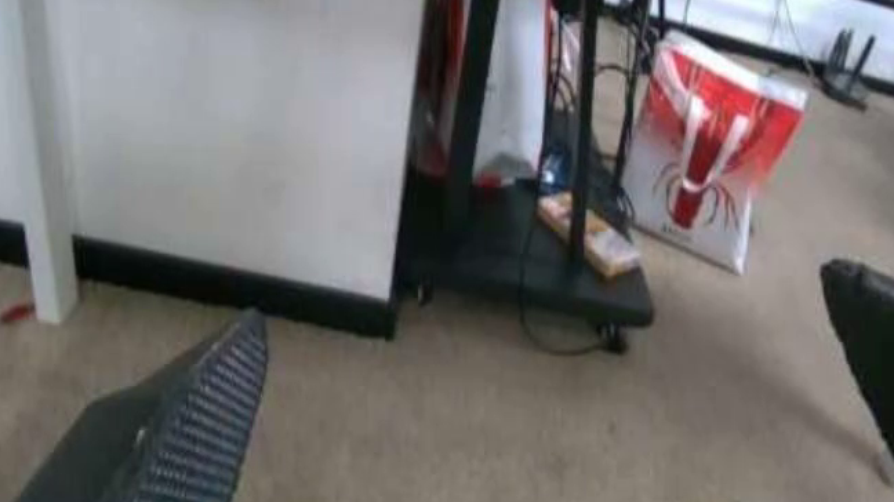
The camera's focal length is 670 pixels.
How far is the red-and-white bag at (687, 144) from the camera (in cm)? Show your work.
Real size ≈ 25.9 cm
Edges: (636, 125), (767, 175)
Size in pixels = √((767 − 636)² + (175 − 125)²) = 140 px
Depth = focal length × real size ÷ size in pixels = 670 × 25.9 ÷ 140 = 124.0 cm
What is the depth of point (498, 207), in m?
1.16
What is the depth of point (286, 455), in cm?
77.8
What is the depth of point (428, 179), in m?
1.17
